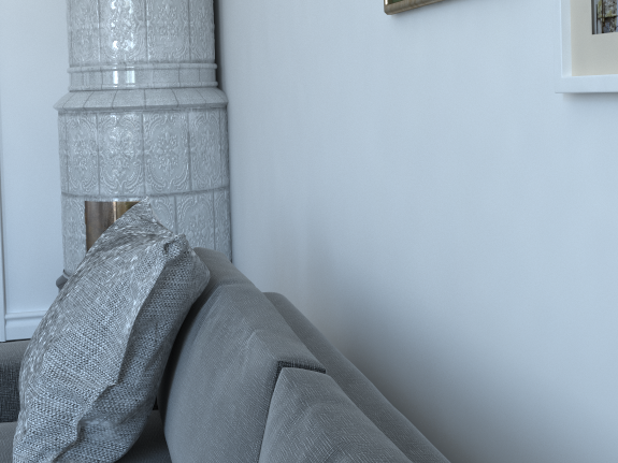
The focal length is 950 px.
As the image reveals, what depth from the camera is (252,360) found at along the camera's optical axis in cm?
139

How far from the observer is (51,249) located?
4.22m

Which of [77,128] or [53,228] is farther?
[53,228]

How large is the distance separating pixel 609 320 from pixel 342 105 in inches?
44.8

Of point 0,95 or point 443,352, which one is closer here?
point 443,352

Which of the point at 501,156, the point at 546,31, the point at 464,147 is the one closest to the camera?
the point at 546,31

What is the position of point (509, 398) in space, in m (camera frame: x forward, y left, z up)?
(1.41, -0.29, -0.24)

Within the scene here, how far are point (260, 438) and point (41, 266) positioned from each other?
3.14 meters

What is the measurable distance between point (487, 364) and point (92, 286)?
2.41 feet

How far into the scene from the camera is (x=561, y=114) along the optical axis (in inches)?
46.8

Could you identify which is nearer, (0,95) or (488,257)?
(488,257)

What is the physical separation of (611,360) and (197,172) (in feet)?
8.82

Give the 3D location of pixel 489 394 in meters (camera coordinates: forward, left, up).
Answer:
(1.48, -0.27, -0.24)

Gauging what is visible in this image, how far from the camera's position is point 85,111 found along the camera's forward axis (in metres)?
3.59

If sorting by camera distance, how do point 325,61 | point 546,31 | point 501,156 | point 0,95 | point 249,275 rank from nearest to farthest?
point 546,31 < point 501,156 < point 325,61 < point 249,275 < point 0,95

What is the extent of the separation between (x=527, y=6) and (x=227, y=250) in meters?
2.72

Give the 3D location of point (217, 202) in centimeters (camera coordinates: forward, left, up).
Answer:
(378, 37, 12)

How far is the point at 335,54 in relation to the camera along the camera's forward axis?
7.17 ft

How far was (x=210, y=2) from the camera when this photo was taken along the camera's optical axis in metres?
3.77

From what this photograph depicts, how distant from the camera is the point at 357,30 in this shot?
201cm

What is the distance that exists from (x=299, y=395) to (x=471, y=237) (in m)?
0.46

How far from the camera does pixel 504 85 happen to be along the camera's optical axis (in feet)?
4.39

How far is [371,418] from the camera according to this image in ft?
4.60
